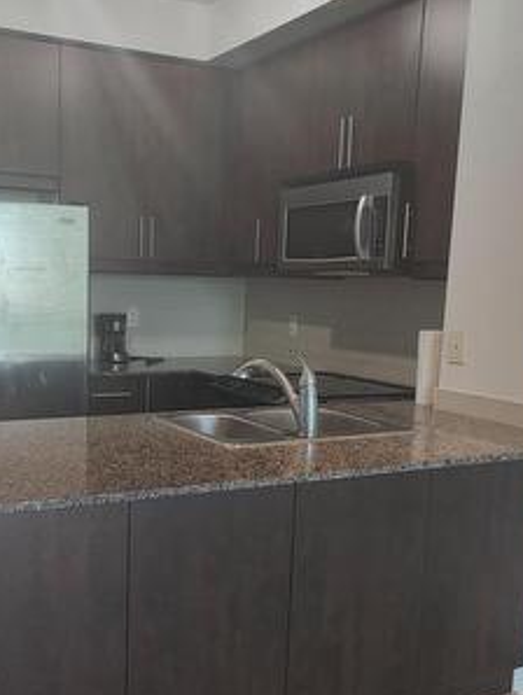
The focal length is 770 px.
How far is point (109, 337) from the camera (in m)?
4.168
